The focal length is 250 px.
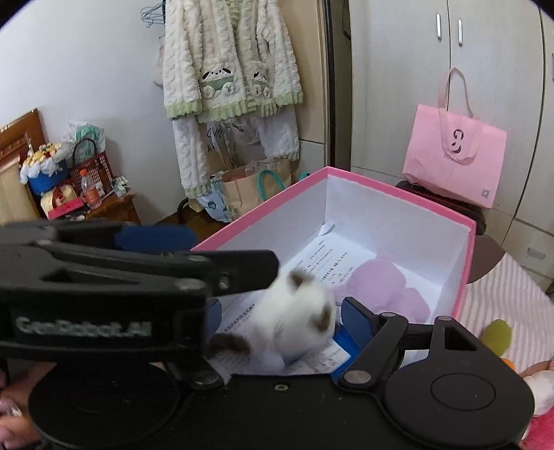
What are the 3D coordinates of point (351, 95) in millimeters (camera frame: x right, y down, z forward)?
(288, -595, 882)

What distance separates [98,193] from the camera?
2.927 ft

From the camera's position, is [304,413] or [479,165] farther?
[479,165]

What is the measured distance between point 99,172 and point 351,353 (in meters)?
1.15

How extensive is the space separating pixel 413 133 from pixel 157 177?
1.33 m

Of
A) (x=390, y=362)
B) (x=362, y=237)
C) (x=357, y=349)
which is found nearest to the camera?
(x=390, y=362)

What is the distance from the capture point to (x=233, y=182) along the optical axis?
1.05 m

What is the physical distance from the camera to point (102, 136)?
94.5cm

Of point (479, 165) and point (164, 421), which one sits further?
point (479, 165)

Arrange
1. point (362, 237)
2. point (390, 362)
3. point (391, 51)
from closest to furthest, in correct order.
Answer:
point (390, 362)
point (362, 237)
point (391, 51)

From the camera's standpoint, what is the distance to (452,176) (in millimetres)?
627

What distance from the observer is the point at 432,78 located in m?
0.60

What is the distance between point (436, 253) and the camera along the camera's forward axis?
0.894ft

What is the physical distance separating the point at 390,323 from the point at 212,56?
938 mm

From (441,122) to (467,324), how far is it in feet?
2.17

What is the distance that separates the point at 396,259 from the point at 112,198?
42.59 inches

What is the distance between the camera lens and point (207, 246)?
22.0cm

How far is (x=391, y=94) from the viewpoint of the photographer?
71.7 cm

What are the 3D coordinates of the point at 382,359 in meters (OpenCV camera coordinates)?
(0.029, 0.033, 0.064)

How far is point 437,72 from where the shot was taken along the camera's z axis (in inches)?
22.61

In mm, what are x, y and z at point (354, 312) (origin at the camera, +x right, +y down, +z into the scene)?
(35, 32, 114)

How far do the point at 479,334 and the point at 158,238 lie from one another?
1.139 feet

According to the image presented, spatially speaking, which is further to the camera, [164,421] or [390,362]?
[390,362]
